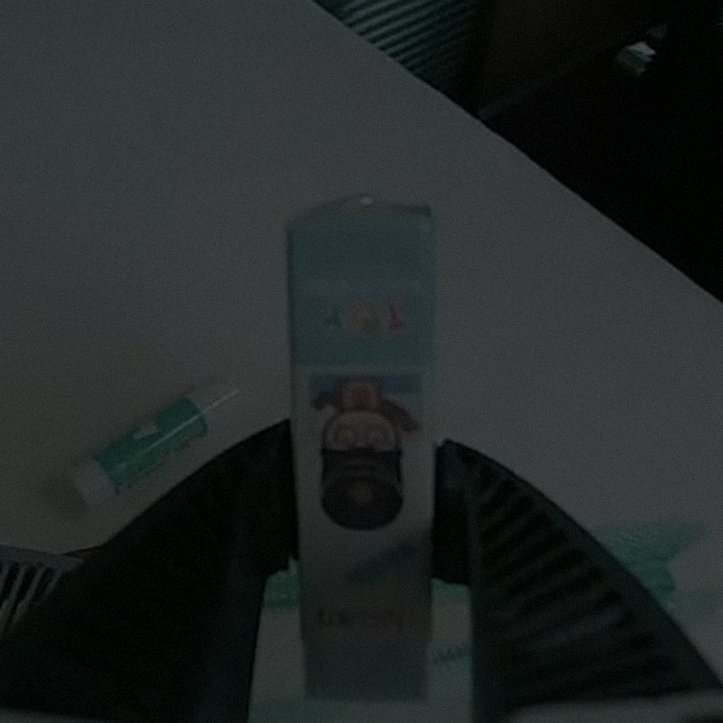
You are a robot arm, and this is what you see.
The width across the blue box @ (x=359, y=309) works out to 19 millimeters.
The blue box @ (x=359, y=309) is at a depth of 121 millimeters.
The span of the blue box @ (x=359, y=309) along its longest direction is 72 millimeters.
